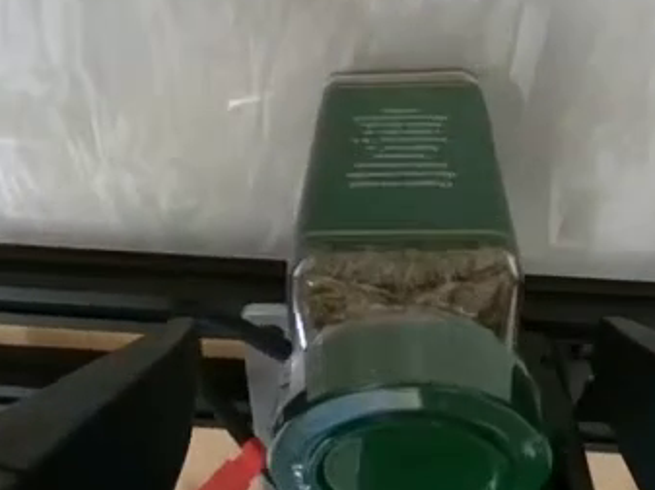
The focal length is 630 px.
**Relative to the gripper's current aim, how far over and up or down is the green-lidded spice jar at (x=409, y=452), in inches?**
Right 0.0 inches, down 0.4 inches

